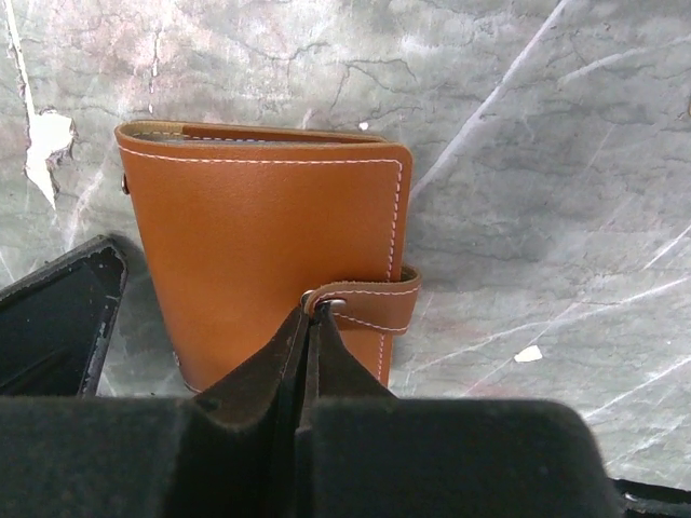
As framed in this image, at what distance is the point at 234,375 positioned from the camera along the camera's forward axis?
8.9 cm

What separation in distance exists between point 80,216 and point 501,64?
0.435 feet

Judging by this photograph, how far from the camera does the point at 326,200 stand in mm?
121

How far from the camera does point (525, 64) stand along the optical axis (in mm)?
115

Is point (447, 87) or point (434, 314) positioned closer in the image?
point (447, 87)

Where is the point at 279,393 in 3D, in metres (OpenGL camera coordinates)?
(-0.011, -0.023, -0.079)

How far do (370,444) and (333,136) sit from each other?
10.4 cm

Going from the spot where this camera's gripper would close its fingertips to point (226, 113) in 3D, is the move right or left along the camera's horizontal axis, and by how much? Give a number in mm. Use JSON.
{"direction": "left", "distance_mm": 21}

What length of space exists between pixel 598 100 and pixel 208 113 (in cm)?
10.2

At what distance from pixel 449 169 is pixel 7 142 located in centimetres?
12.9

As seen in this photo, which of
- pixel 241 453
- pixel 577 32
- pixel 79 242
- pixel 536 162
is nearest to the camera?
pixel 241 453

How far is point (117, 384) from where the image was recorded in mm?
201

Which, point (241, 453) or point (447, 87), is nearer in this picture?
point (241, 453)

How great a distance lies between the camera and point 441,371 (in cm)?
18.6

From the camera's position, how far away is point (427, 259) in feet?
0.50

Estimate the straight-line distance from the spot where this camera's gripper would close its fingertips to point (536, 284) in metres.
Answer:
0.07

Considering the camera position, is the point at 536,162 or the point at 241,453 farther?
the point at 536,162

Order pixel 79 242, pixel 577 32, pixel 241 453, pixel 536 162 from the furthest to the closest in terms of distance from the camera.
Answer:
1. pixel 79 242
2. pixel 536 162
3. pixel 577 32
4. pixel 241 453

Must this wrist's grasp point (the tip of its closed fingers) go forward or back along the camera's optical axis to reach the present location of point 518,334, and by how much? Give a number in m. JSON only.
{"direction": "forward", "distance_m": 0.023}

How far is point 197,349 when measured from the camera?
15.8 cm

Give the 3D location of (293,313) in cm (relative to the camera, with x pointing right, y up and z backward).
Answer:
(-1.5, -1.6, -13.4)

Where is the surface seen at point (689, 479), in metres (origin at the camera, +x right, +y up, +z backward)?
(0.162, -0.104, -0.225)

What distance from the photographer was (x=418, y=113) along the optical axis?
12.4 cm

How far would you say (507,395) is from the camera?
7.59 inches

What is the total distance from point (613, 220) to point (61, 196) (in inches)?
6.68

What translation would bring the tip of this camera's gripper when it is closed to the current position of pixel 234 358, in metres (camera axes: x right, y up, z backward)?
(-0.026, -0.016, -0.009)

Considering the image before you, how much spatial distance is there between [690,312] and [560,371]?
1.86 inches
